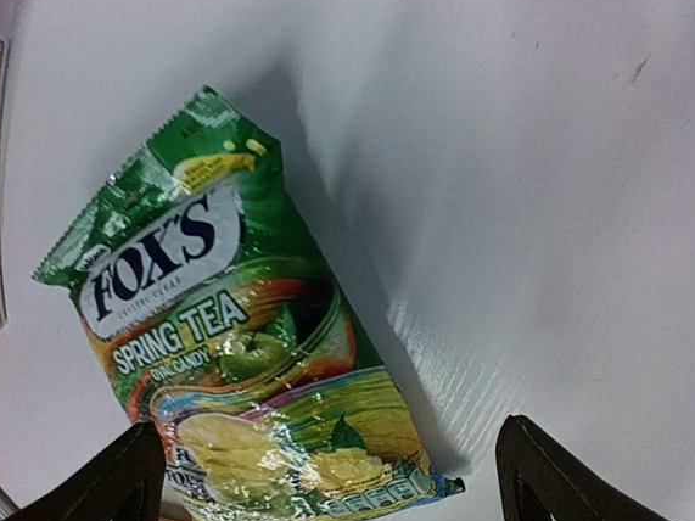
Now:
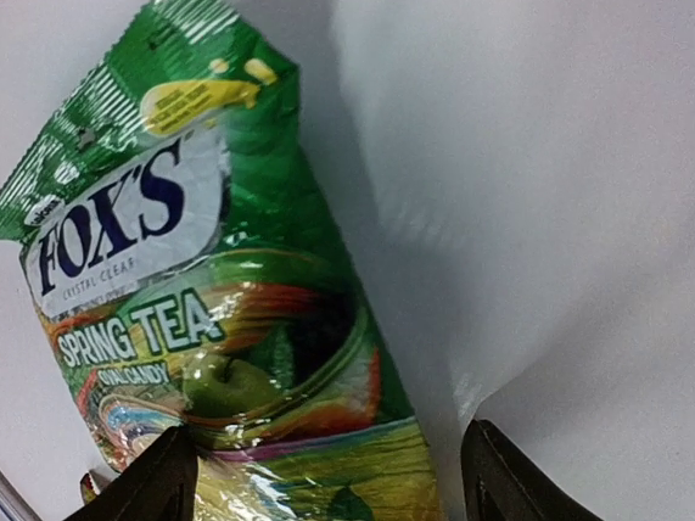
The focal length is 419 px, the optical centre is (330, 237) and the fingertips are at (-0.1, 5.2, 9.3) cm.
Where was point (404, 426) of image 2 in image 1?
[377, 372]
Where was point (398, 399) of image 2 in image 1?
[370, 352]
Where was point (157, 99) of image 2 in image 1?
[186, 169]
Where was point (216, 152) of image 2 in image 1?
[233, 200]
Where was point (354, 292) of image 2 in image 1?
[330, 279]
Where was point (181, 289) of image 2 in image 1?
[217, 291]
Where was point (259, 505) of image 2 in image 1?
[280, 449]
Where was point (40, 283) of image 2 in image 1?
[96, 311]
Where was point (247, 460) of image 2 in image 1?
[267, 411]
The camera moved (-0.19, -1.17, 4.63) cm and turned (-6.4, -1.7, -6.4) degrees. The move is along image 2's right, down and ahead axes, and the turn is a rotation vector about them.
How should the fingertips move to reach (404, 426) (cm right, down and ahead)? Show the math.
In image 1: (377, 372)
Lens distortion: significant, but it mostly cancels in the depth
With the camera's turn undone = (377, 372) rotated by (6.4, 1.7, 6.4) degrees = (376, 327)
Parallax in y = 327 - 426 = -99 px
Pixels from centre = 327 - 237 = 90 px
Depth = (focal length * move down - pixels from centre * move ahead) / parallax = (419 * (-1.17) - 90 * 4.63) / (-99) = (-490.23 - 416.7) / (-99) = -906.93 / (-99) = 9.2 cm
Right of the camera ≈ 1.8 cm
Down from the camera ≈ 4.5 cm
From the fingertips = (right, down, depth) - fingertips = (1.8, 4.5, 9.2) - (-0.1, 5.2, 9.3) = (1.9, -0.7, -0.1) cm
Between the fingers? yes
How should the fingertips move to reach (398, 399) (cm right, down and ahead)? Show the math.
In image 1: (370, 352)
Lens distortion: small
With the camera's turn undone = (370, 352) rotated by (6.4, 1.7, 6.4) degrees = (371, 308)
Parallax in y = 308 - 399 = -91 px
Pixels from centre = 308 - 237 = 71 px
Depth = (focal length * move down - pixels from centre * move ahead) / parallax = (419 * (-1.17) - 71 * 4.63) / (-91) = (-490.23 - 328.73) / (-91) = -818.96 / (-91) = 9.0 cm
Right of the camera ≈ 1.5 cm
Down from the camera ≈ 3.7 cm
From the fingertips = (right, down, depth) - fingertips = (1.5, 3.7, 9.0) - (-0.1, 5.2, 9.3) = (1.6, -1.5, -0.3) cm
Between the fingers? maybe
